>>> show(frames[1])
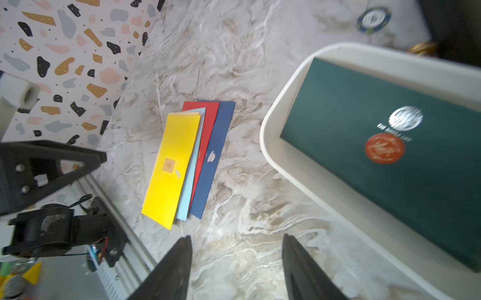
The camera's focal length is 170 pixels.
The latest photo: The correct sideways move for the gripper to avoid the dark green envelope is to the left.
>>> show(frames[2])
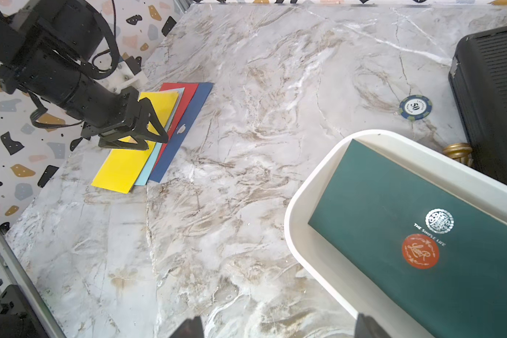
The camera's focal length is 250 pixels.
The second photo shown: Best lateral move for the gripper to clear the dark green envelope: left.
